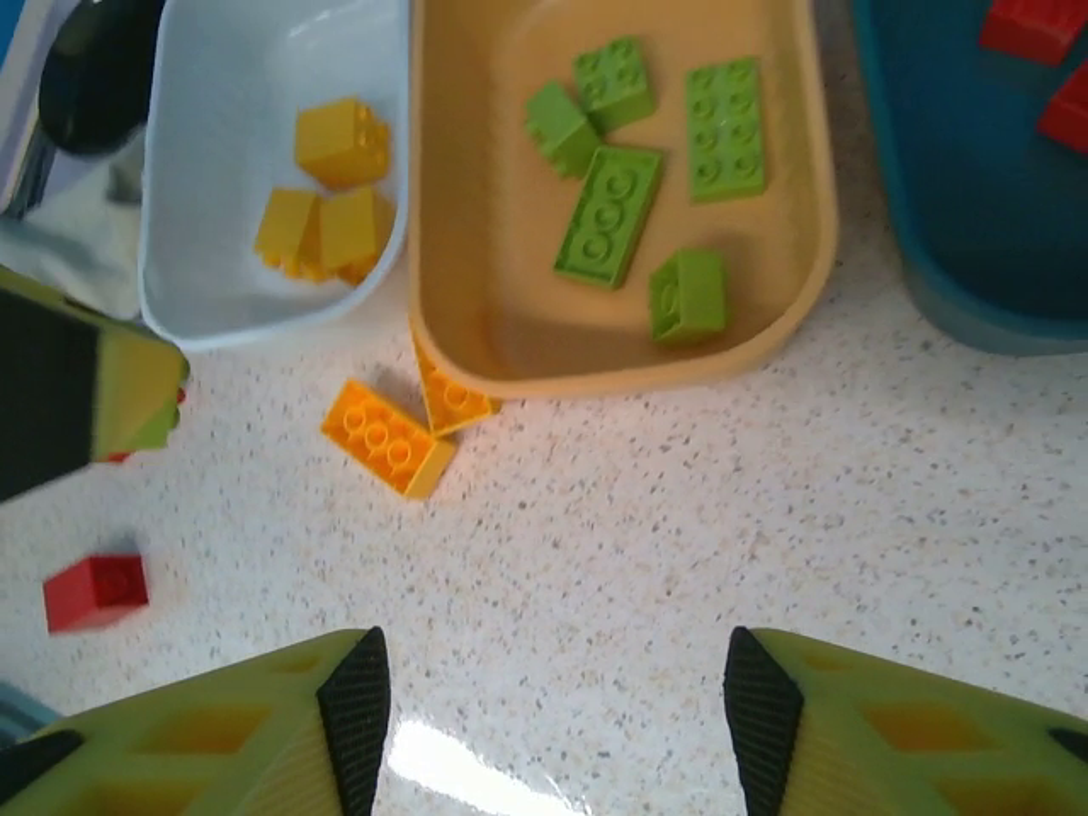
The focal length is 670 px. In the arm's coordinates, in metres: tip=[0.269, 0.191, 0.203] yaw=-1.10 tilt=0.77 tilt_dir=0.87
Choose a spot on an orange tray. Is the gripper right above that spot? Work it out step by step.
Orange tray: pixel (493, 272)
Spot straight below the gripper: (723, 604)
Error right in the picture ≈ -0.097 m
Error up in the picture ≈ 0.156 m
Picture right, in the arm's axes = (cos(yaw), sin(yaw)) = (cos(-1.10), sin(-1.10)) = (0.454, -0.891)
Picture up, in the arm's axes = (-sin(yaw), cos(yaw)) = (0.891, 0.454)
Move = error right * picture right + error up * picture up = -0.097 * (0.454, -0.891) + 0.156 * (0.891, 0.454) = (0.095, 0.157) m
Goal = tip + move = (0.269, 0.191) + (0.095, 0.157) = (0.364, 0.348) m
Distance to move = sqrt(0.095^2 + 0.157^2) = 0.184 m
Lined up (within 0.02 m)? 0.184 >= 0.02, so no
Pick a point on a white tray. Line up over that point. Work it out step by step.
White tray: pixel (221, 102)
Spot straight below the gripper: (723, 604)
Error right in the picture ≈ -0.266 m
Error up in the picture ≈ 0.287 m
Picture right, in the arm's axes = (cos(yaw), sin(yaw)) = (cos(-1.10), sin(-1.10)) = (0.454, -0.891)
Picture up, in the arm's axes = (-sin(yaw), cos(yaw)) = (0.891, 0.454)
Move = error right * picture right + error up * picture up = -0.266 * (0.454, -0.891) + 0.287 * (0.891, 0.454) = (0.135, 0.367) m
Goal = tip + move = (0.269, 0.191) + (0.135, 0.367) = (0.404, 0.558) m
Distance to move = sqrt(0.135^2 + 0.367^2) = 0.391 m
Lined up before the move (within 0.02 m)? 0.391 >= 0.02, so no
